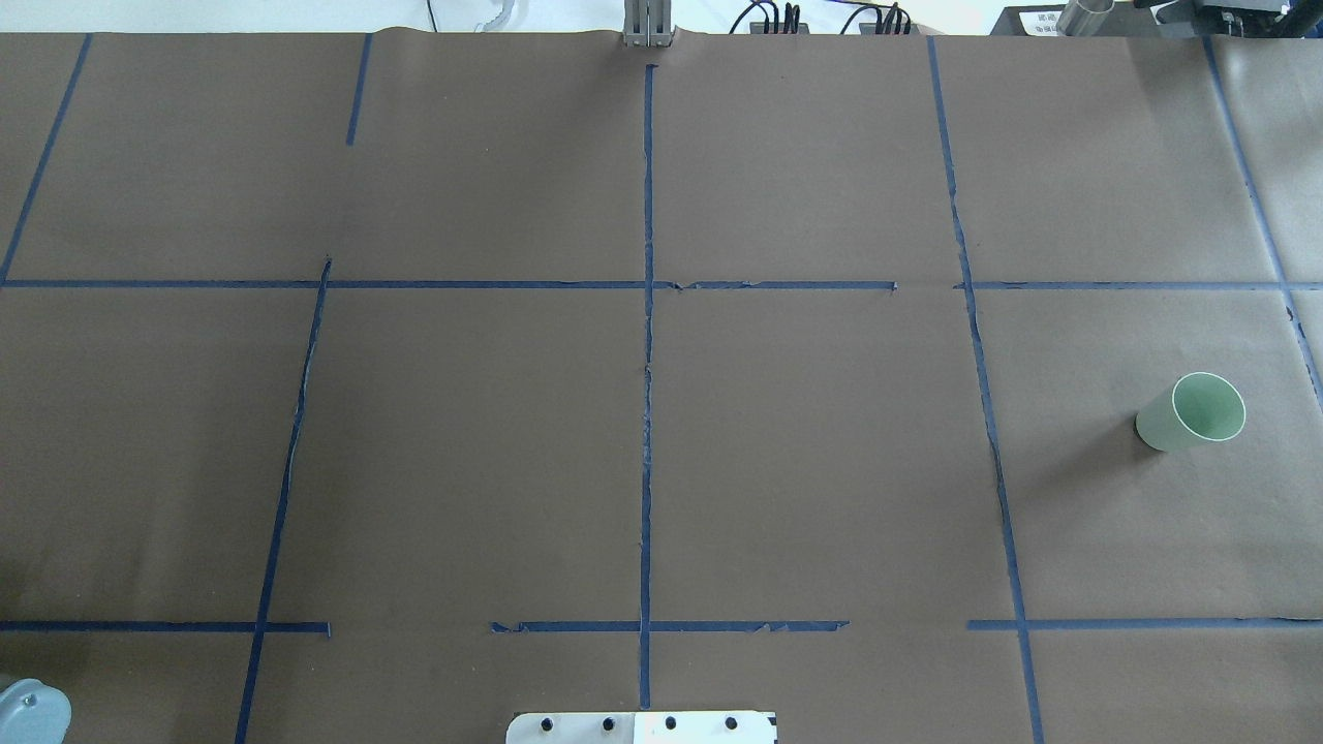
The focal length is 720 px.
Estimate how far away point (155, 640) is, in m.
0.74
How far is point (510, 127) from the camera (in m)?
0.98
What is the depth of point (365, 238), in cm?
91.6
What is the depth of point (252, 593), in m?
0.76
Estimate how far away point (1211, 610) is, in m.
0.77
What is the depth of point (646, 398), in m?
0.84
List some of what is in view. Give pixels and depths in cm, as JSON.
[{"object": "aluminium profile post", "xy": [646, 24], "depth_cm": 99.3}, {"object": "green plastic cup", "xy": [1201, 405], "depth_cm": 80.3}, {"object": "silver metal cylinder", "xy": [1080, 19], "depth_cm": 107.7}]
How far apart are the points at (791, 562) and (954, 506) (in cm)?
19.5
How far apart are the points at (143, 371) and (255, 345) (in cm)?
13.4
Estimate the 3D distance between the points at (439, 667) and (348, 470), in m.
0.24
